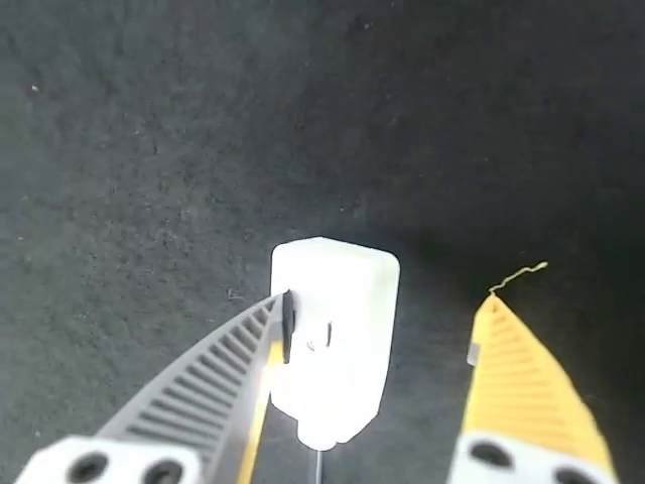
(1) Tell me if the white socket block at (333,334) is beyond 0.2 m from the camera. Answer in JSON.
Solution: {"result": false}
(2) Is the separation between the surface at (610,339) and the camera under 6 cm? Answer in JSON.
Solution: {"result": false}
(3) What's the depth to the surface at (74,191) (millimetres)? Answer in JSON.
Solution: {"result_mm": 146}
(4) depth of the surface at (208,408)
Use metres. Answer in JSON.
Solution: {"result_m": 0.09}
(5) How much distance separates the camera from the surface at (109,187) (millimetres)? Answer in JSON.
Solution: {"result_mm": 143}
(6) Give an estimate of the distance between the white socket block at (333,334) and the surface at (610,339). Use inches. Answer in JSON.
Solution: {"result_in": 3}
